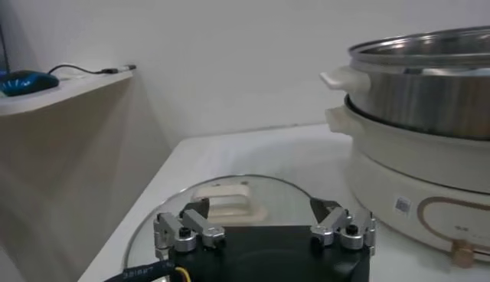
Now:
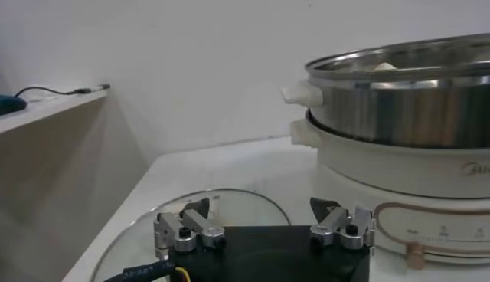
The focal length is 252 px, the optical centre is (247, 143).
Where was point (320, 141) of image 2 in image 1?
[362, 129]
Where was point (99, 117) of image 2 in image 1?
[125, 98]
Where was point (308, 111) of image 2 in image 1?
[347, 99]
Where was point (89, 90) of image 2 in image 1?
[117, 70]
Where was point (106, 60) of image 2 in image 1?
[133, 41]
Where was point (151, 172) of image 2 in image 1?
[175, 155]
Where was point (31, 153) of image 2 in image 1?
[58, 132]
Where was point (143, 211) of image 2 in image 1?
[172, 192]
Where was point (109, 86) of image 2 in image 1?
[135, 67]
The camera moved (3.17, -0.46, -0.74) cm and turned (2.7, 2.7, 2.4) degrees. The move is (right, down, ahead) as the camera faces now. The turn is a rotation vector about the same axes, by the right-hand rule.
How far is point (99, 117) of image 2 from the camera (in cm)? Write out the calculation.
In image 1: (125, 98)
Lens distortion: small
Without the rotation = (125, 98) rotated by (-2.7, -2.7, -2.4) degrees = (109, 115)
Disparity in x = 109 − 99 = 10 px
Pixels from centre = 109 − 247 = -138 px
Depth = (focal length × move right − pixels from centre × move ahead) ÷ disparity = (252 × 3.17 − (-138) × (-0.74)) ÷ 10 = (798.84 − 102.12) ÷ 10 = 696.72 ÷ 10 = 69.7 cm
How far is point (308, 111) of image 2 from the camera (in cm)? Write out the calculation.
In image 1: (347, 99)
Lens distortion: small
Without the rotation = (347, 99) rotated by (-2.7, -2.7, -2.4) degrees = (331, 108)
Disparity in x = 331 − 308 = 23 px
Pixels from centre = 331 − 247 = 84 px
Depth = (focal length × move right − pixels from centre × move ahead) ÷ disparity = (252 × 3.17 − 84 × (-0.74)) ÷ 23 = (798.84 − (-62.16)) ÷ 23 = 861 ÷ 23 = 37.4 cm
